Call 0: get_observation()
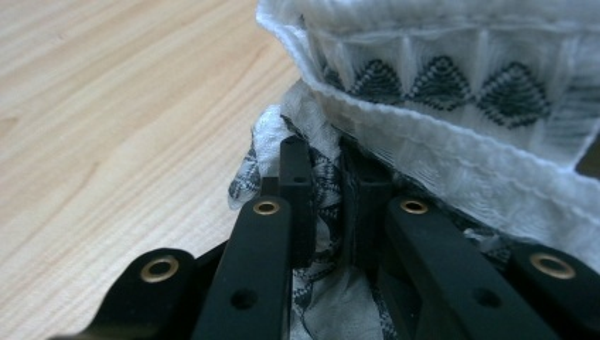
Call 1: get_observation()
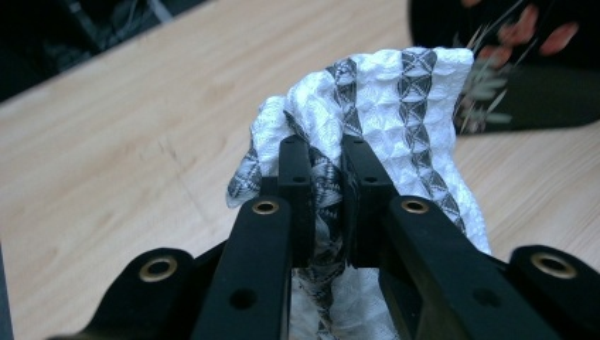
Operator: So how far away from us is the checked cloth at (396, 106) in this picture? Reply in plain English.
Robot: Somewhere near 120 mm.
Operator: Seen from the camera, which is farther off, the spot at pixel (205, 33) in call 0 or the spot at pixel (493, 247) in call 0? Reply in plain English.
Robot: My answer is the spot at pixel (205, 33) in call 0.
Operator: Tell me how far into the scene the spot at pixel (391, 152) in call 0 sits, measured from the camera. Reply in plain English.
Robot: The spot at pixel (391, 152) in call 0 sits about 83 mm away.
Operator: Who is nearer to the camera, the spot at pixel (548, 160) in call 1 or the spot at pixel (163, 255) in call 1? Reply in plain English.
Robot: That's the spot at pixel (163, 255) in call 1.
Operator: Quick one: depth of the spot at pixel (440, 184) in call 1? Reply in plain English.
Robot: It's roughly 129 mm from the lens.
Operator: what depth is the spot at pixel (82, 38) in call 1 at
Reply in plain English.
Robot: Roughly 1290 mm from the viewpoint.
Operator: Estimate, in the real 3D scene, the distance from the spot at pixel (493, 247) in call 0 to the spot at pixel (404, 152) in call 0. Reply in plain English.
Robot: 31 mm
